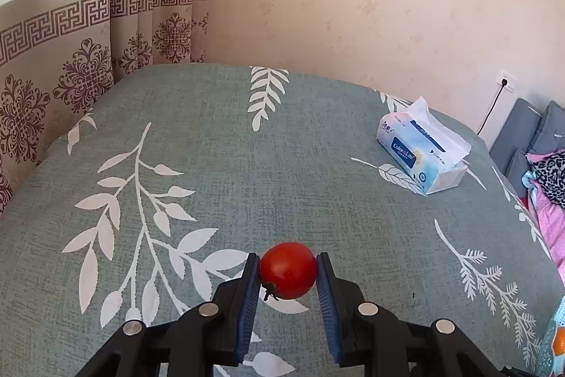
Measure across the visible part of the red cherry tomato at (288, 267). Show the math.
Physical size ≈ 2.7 cm
Opposite edges: (287, 242), (291, 298)
Size in pixels = sqrt((291 - 287)^2 + (298 - 242)^2) = 56 px
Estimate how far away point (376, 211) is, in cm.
26.4
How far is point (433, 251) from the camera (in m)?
0.24
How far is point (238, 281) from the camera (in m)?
0.10
